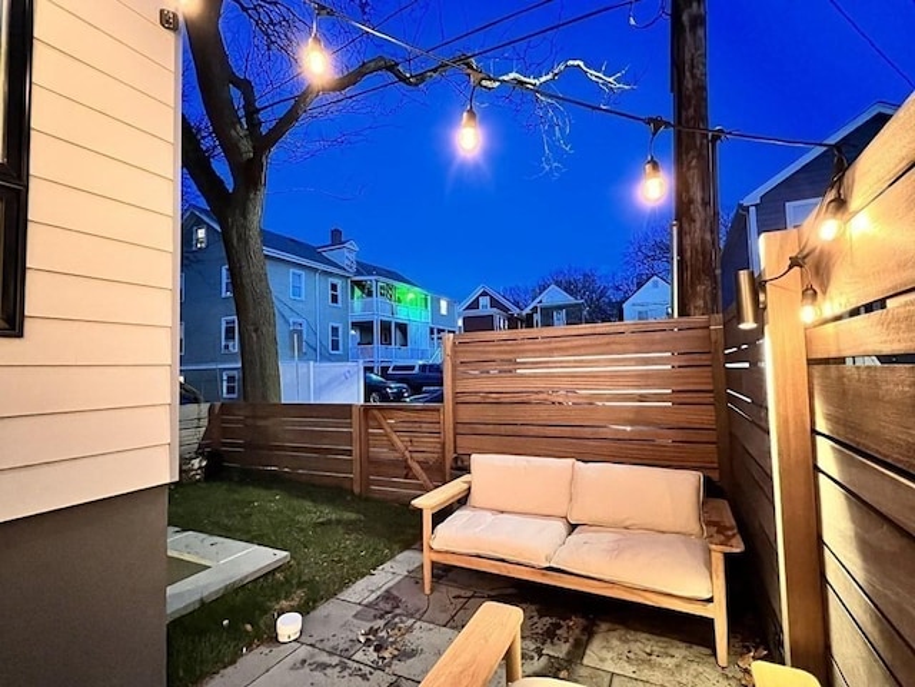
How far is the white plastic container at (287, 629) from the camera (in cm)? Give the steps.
Edge pixels: (288, 612), (288, 642)
Actual size ≈ 16.1 cm
Size in the image = 642 − 612 = 30 px
Focal length ≈ 460 px
Depth = focal length × actual size / size in the image = 460 × 16.1 / 30 = 246.9 cm
